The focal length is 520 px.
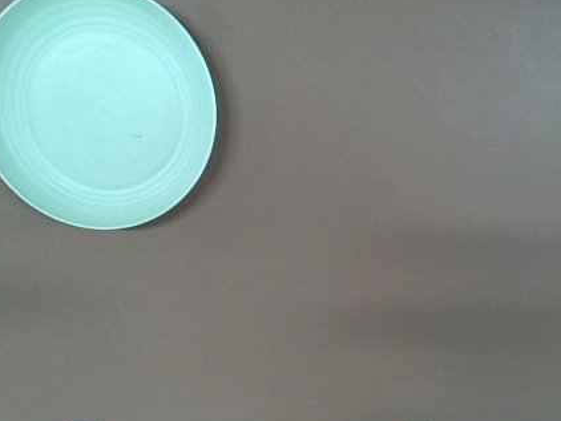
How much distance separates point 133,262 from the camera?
54.0cm

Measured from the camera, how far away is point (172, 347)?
55.8 centimetres

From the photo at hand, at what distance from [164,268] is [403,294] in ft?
0.84

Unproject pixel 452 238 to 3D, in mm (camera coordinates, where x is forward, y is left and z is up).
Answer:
(536, -181, -30)

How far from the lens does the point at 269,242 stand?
1.760 feet

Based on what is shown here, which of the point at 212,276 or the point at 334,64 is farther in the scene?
the point at 212,276

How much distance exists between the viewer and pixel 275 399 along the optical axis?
57.0 cm

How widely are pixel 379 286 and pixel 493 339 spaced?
145 millimetres

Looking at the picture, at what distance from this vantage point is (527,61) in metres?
0.50

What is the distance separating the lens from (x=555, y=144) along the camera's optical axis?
20.42 inches

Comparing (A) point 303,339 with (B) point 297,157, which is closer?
(B) point 297,157

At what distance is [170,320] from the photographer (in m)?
0.55

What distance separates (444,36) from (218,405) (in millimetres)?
456

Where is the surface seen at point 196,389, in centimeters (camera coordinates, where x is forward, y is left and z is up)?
(56.8, 9.5, -20.3)

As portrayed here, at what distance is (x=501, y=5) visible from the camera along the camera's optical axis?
49.6 centimetres

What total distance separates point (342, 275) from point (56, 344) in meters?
0.32
